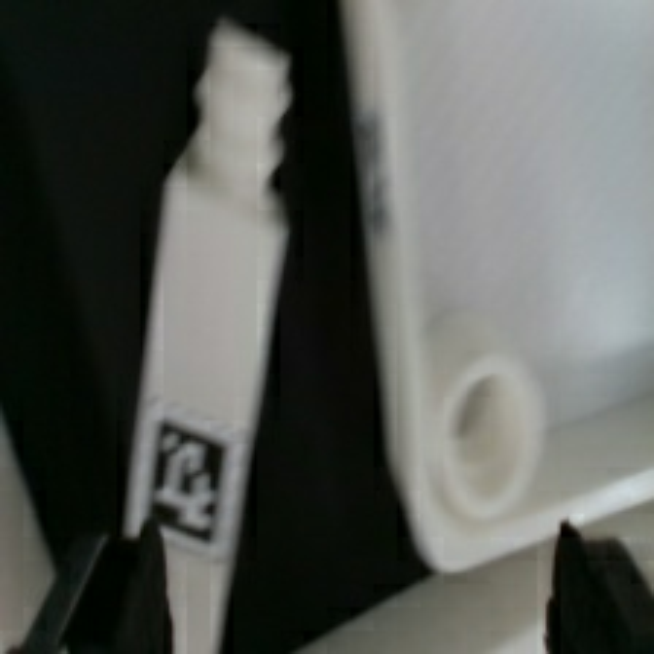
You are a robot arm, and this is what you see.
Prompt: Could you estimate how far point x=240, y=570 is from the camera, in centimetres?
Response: 17.5 cm

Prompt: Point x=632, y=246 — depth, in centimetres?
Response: 17.0 cm

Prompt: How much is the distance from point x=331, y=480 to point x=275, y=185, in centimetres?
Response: 6.5 cm

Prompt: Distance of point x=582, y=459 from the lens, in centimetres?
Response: 16.7 cm

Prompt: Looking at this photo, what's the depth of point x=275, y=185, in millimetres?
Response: 150 mm

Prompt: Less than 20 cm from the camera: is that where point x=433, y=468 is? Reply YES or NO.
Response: YES

